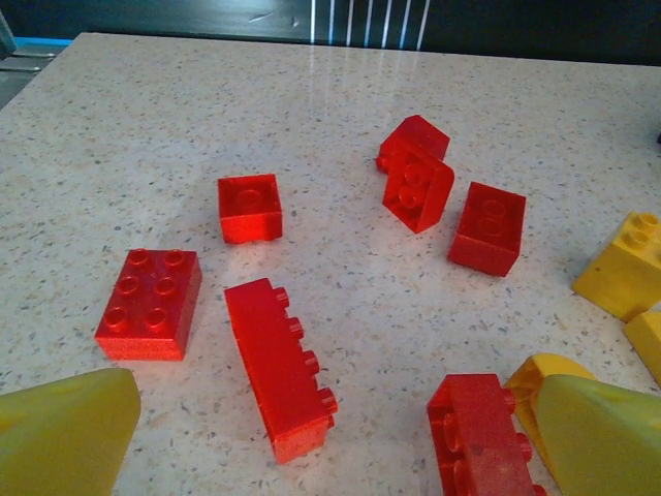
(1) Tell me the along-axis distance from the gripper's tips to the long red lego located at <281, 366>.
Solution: I'd say 4.2cm.
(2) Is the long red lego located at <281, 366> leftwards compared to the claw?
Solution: yes
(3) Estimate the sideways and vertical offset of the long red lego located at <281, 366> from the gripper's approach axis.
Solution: It's 2.0cm left and 3.1cm down in the gripper's frame.
